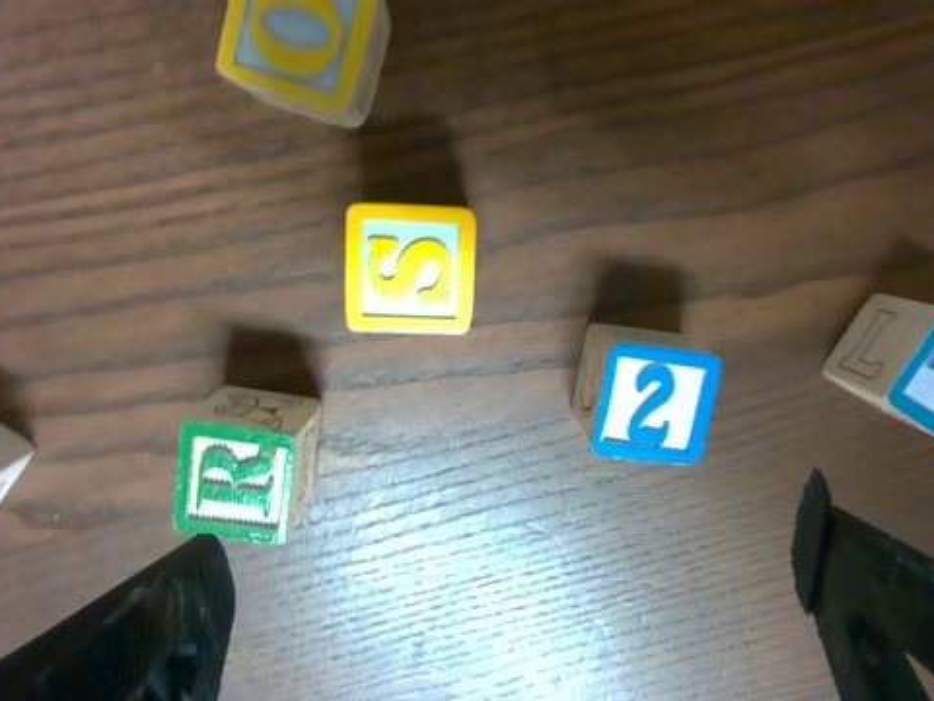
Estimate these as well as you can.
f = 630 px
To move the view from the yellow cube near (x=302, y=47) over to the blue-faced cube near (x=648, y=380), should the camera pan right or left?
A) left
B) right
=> B
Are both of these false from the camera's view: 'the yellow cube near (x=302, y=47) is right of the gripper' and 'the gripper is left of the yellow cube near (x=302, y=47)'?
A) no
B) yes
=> B
